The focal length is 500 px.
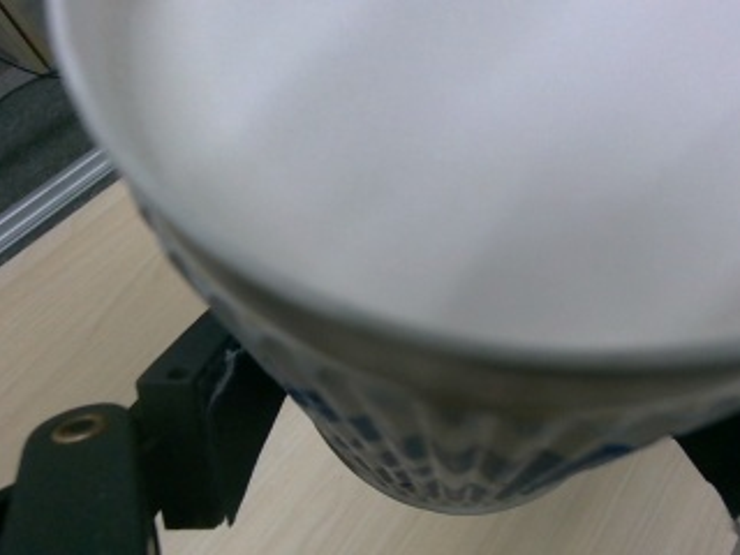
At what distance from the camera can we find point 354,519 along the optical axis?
1.186 ft

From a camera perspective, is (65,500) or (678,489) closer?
(65,500)

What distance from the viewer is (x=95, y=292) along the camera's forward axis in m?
0.45

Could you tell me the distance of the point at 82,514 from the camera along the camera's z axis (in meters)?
0.05

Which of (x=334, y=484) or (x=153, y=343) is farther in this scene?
(x=153, y=343)

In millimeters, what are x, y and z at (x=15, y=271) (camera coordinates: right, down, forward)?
(-311, -5, 468)

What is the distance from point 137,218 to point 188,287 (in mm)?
93

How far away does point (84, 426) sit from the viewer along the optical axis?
67 millimetres

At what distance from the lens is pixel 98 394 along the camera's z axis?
0.41m

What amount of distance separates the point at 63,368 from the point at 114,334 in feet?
0.15

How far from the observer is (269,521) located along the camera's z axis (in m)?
0.36

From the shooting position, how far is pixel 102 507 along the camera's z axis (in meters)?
0.05

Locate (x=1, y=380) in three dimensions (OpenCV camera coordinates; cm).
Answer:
(-29.1, 8.2, 42.2)

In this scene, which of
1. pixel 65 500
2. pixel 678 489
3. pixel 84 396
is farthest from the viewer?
pixel 84 396

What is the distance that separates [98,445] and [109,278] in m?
0.44

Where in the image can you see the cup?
(479, 209)

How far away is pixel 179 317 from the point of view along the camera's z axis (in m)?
0.44

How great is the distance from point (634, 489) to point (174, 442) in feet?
1.27
